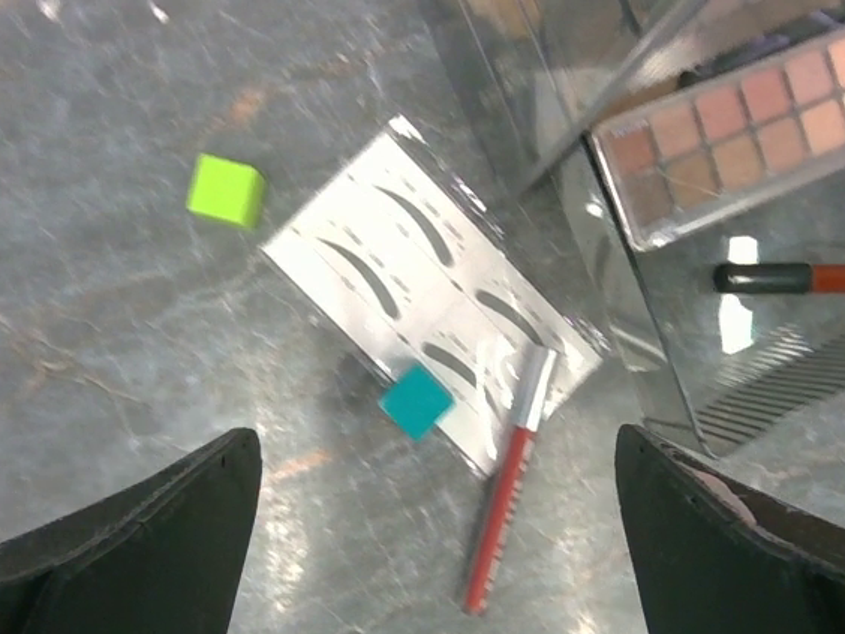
Input: Should the operator aim the camera further right or left to frame the lime cube near [225, 192] in the middle?
a) left
b) right
Output: a
Input: Would the black-capped orange pencil near [830, 279] get closer to the centre if the camera's view shifted left?
a) no
b) yes
Output: a
Input: In a copy of this image mirrored left-to-right, is the lime cube near [225, 192] to the right or left of the red pencil near [501, 519]?
a) left
b) right
Output: b
Input: Which direction would be a mistaken instruction for sliding from the black-capped orange pencil near [830, 279] over to the teal cube near [415, 402] in this image, left or right?
a) left
b) right
Output: b
Input: With x growing to the right, is centre_x minus the brown eyeshadow palette near [751, 134]'s x greater than zero?
a) yes
b) no
Output: b
Input: Splitting the photo down the middle, which half would be wrong to throw away if the brown eyeshadow palette near [751, 134] is needed, left or right?
a) right
b) left
Output: a
